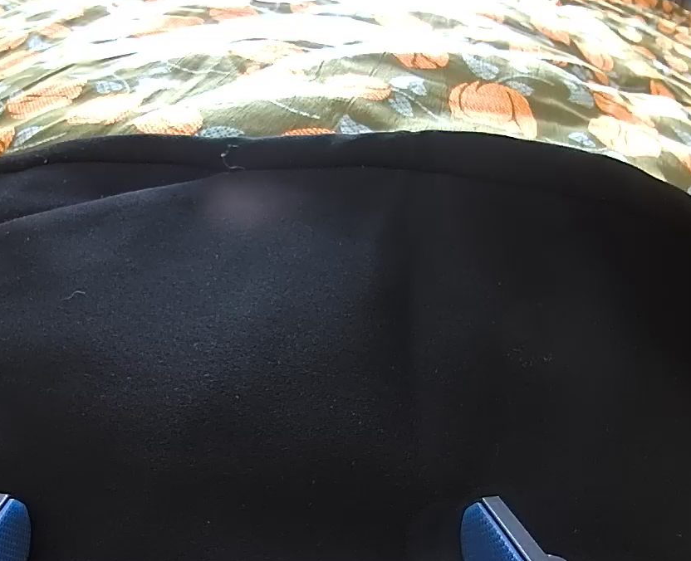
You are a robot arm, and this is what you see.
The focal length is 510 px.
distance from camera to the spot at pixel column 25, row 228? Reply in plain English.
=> That's 15.4 centimeters.
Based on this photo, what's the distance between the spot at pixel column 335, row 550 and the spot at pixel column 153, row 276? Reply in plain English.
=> That's roughly 9.1 centimeters.
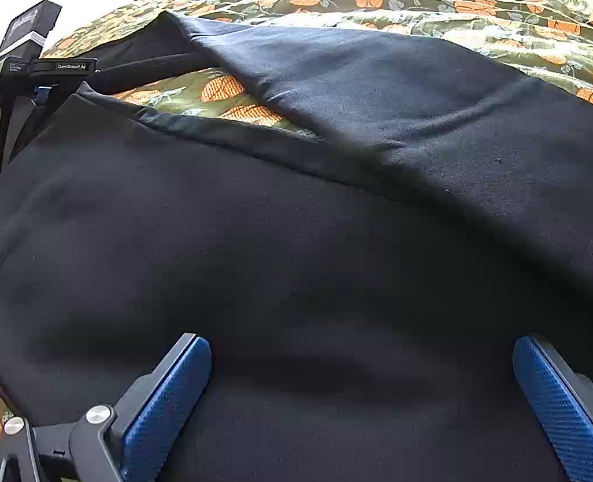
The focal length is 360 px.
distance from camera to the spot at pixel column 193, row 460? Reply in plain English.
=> That's 8.6 centimeters.
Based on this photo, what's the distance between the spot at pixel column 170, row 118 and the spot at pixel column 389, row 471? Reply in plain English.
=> That's roughly 22.0 centimeters.
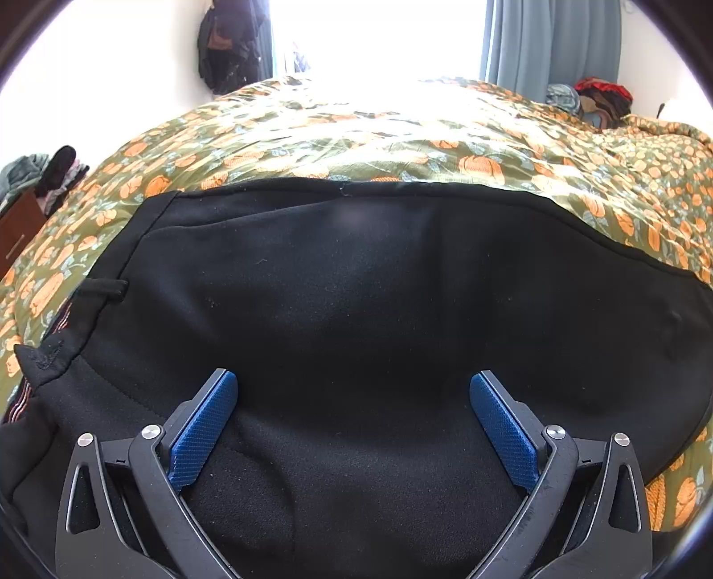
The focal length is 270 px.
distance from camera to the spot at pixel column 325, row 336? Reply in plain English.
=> That's 11.8 centimeters.
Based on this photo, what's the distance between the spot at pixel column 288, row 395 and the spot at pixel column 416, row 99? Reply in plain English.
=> That's roughly 66.5 centimeters.
